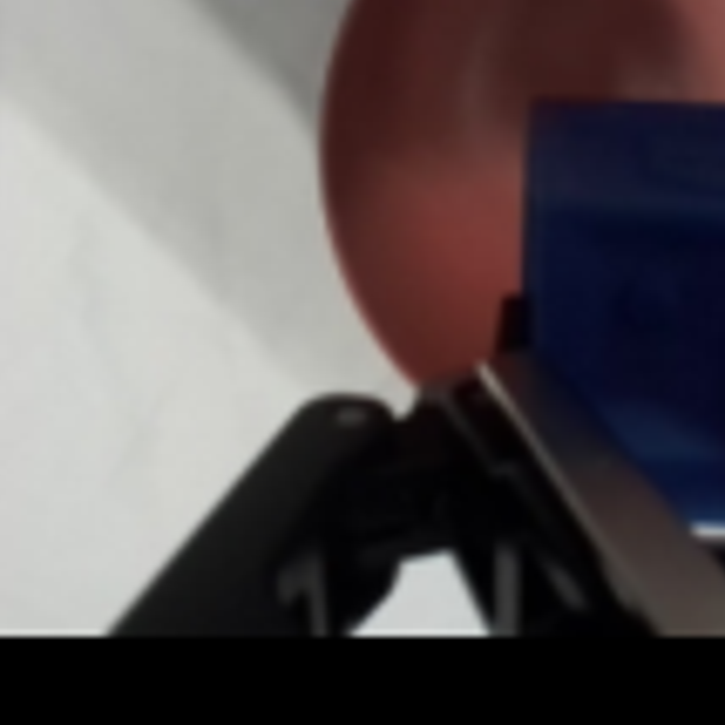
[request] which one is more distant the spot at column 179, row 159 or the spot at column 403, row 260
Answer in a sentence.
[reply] That would be the spot at column 179, row 159.
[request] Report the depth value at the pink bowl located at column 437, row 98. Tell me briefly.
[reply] 21.8 centimeters from the camera.
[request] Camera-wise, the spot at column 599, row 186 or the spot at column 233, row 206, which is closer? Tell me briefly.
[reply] The spot at column 599, row 186.
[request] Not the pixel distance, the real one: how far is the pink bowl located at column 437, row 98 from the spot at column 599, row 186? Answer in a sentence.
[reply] I'd say 12.0 centimeters.
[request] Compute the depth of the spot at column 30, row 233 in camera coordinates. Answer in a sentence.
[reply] It's 27.2 centimeters away.
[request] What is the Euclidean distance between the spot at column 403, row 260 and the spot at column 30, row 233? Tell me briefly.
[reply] Close to 12.9 centimeters.
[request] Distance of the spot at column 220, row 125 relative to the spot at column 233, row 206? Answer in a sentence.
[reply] My estimate is 2.6 centimeters.
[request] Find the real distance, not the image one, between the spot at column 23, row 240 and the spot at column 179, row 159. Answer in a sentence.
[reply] That's roughly 5.9 centimeters.
